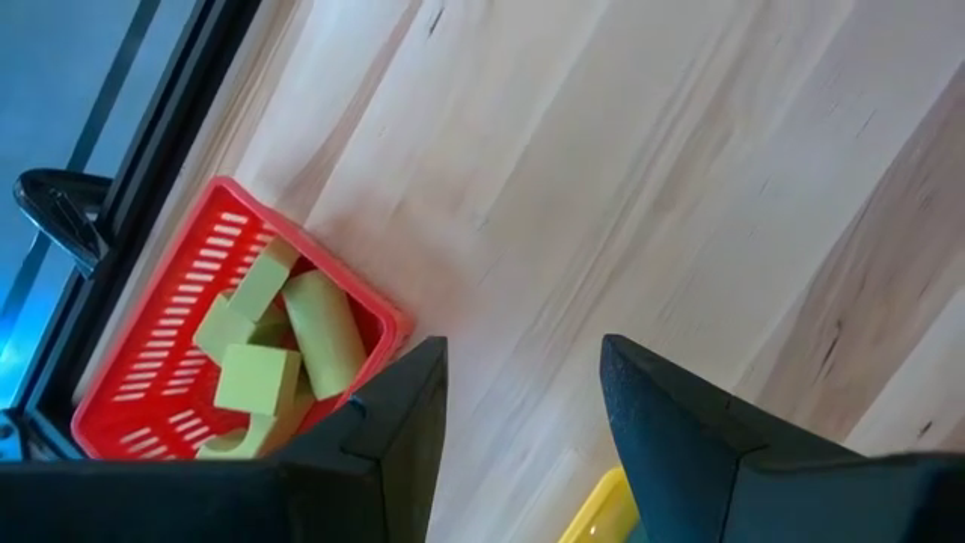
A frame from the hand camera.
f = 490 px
### A stop to keep the light green block at column 263, row 281 from being dragged toward the gripper should go on which side of the light green block at column 263, row 281, left or right, in the camera's view?
1) left 2) right
2

### Which sideways error, right or left from the camera's view, does the light green block at column 263, row 281 have when the gripper is the reference?
1) left 2) right
1

### The red tray at column 145, row 417 would end up on which side, left or right, if the picture were turned through 360°?
1) left 2) right
1

